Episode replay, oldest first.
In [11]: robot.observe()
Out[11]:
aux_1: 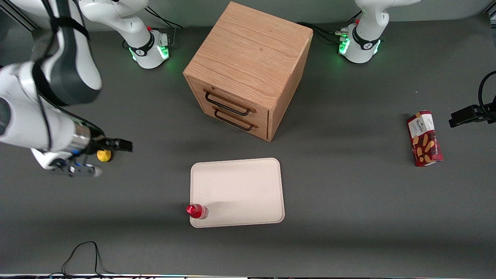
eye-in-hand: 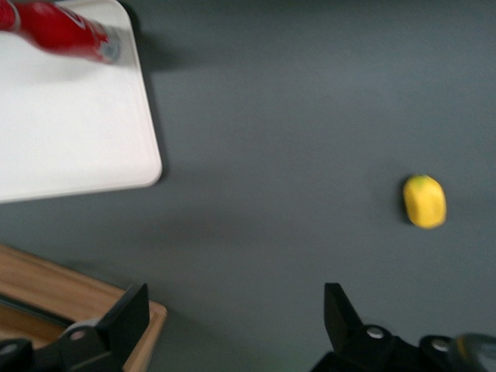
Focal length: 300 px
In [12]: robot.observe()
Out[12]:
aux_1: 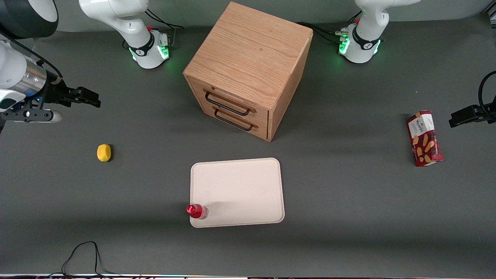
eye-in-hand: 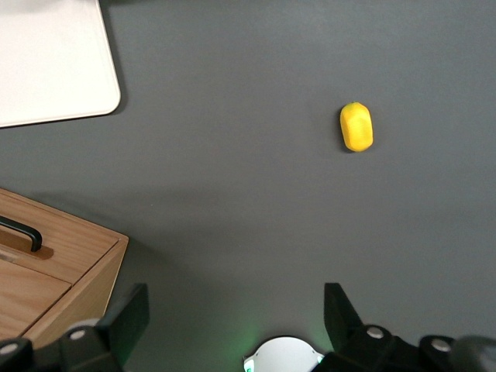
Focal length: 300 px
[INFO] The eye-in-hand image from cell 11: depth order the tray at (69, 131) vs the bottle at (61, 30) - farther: the tray
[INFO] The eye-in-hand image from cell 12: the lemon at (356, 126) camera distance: 476mm
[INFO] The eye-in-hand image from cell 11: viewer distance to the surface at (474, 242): 485mm
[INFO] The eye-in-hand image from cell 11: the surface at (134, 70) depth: 429mm
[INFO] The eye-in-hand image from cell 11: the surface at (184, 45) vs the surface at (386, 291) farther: the surface at (386, 291)
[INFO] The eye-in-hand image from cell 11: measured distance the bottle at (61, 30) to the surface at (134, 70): 125mm
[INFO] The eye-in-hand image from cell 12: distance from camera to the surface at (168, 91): 508mm
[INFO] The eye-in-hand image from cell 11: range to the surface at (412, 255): 496mm
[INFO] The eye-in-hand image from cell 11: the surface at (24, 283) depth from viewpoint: 478mm
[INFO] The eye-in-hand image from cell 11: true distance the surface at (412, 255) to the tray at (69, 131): 590mm
